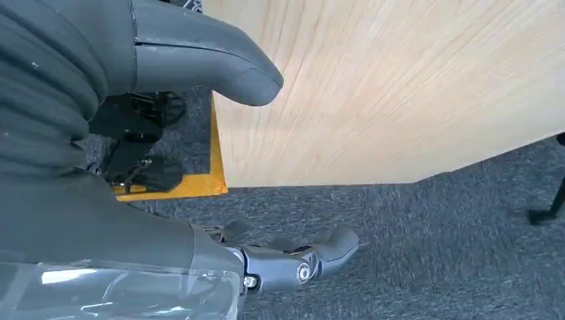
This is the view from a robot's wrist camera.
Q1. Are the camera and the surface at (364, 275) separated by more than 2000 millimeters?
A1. No.

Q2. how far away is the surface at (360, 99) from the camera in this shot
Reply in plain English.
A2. Looking through the camera, the surface at (360, 99) is about 351 millimeters away.

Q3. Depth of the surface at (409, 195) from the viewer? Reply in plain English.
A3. The depth at the surface at (409, 195) is 858 millimeters.

